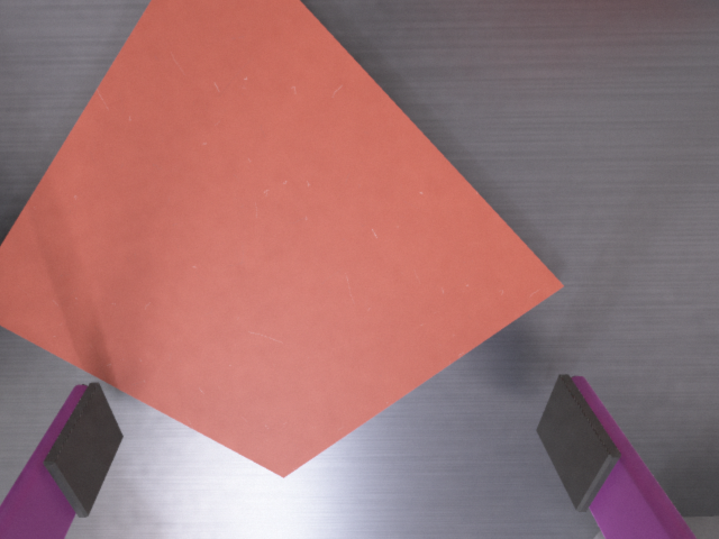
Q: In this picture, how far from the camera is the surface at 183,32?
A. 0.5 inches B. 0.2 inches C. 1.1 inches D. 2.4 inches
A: D
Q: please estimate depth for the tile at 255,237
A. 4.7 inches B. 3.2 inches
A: B
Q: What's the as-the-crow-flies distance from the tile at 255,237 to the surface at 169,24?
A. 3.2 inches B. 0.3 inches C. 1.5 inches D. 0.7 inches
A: C
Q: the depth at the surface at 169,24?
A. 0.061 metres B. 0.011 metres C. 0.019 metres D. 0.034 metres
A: A
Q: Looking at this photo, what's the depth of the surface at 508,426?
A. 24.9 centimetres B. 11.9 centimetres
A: B
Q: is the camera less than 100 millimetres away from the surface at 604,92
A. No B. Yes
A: B
